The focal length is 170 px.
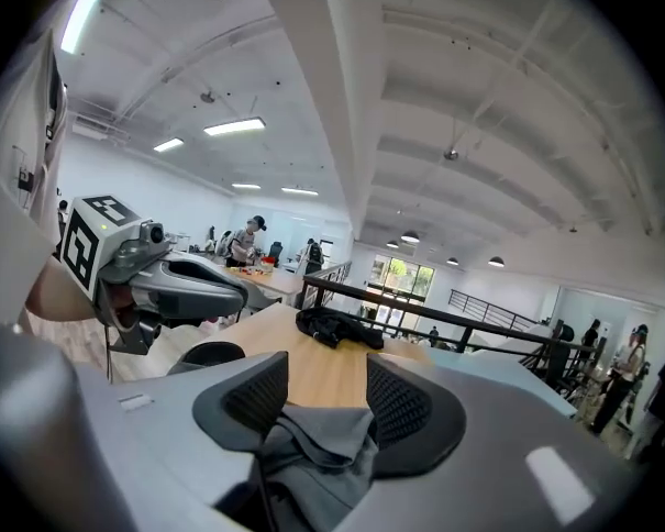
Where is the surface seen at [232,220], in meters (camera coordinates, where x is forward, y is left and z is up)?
(6.079, 4.114, 1.894)

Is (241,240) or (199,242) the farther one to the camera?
(199,242)

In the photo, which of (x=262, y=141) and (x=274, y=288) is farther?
(x=262, y=141)

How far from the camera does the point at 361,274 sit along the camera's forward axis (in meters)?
7.073

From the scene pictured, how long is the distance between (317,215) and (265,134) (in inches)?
126.85

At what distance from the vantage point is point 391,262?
22.452 ft

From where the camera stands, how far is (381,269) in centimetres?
694.1

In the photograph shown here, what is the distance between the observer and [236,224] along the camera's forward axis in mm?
6079

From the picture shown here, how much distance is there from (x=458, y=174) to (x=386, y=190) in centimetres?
210.3

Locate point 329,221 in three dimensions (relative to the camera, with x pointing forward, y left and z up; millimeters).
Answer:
(5966, 118, 1635)

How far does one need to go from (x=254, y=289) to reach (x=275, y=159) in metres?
4.434

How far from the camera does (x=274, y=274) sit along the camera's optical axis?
2.257m

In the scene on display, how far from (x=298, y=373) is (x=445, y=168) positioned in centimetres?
416.7

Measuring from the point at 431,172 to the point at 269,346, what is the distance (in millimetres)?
4459

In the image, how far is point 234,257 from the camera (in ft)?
6.966

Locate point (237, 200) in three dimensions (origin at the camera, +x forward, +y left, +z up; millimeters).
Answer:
(5949, 3841, 2683)

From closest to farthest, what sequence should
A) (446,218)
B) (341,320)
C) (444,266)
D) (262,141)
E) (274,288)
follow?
(341,320) < (274,288) < (262,141) < (446,218) < (444,266)

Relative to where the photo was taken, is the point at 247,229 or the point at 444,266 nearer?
the point at 247,229

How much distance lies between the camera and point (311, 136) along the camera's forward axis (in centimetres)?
302.4

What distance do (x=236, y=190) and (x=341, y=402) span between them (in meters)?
7.415

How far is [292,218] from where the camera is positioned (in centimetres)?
597.8

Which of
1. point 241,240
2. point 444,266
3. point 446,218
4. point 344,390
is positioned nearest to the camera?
point 344,390

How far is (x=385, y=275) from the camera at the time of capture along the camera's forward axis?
6.929 meters
